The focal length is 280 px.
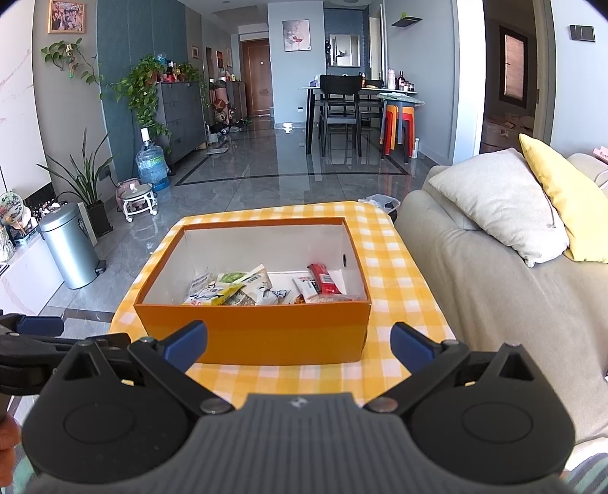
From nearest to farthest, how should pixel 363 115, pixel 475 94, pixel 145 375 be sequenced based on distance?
pixel 145 375 < pixel 475 94 < pixel 363 115

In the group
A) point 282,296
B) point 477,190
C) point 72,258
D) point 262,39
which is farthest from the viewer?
point 262,39

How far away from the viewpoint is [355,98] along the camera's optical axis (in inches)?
103.45

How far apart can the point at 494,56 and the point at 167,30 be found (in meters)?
4.867

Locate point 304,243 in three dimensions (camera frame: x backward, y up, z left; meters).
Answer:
(-0.512, 0.024, -0.008)

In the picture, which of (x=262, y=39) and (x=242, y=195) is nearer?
(x=242, y=195)

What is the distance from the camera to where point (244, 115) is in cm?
524.9

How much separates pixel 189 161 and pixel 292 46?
2.759 meters

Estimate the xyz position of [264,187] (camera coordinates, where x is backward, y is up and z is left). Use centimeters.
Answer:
(-212.5, 52.3, 27.4)

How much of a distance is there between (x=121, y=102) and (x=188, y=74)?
1.285 m

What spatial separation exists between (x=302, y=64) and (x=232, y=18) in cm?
180.9

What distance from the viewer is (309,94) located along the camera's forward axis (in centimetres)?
287.3

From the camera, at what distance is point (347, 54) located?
407.7cm

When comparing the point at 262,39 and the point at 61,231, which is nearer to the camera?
the point at 61,231

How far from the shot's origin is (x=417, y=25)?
2.049 m

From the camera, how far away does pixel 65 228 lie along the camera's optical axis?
1009 millimetres

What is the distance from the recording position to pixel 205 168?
2717 mm

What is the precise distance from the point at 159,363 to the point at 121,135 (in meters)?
2.781

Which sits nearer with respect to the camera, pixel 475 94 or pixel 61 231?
pixel 61 231

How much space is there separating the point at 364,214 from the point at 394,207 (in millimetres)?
478

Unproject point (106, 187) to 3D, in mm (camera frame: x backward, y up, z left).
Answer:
(-1948, 577, 1630)

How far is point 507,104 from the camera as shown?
3.272 m

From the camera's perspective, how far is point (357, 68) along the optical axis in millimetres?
4240
